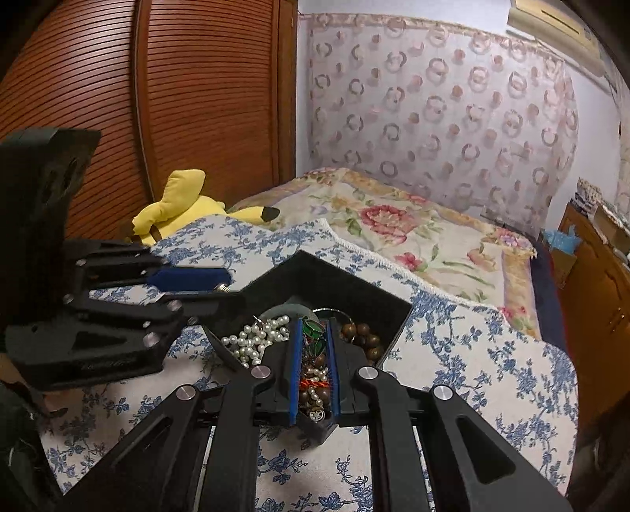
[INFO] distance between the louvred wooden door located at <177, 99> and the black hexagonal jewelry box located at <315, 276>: 869mm
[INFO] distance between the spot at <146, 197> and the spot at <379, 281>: 867mm
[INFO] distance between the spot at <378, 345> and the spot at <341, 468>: 118mm
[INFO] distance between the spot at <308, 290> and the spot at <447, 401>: 208mm
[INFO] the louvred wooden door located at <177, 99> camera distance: 618mm
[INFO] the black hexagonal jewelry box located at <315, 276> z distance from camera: 249mm
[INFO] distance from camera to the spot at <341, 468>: 137mm
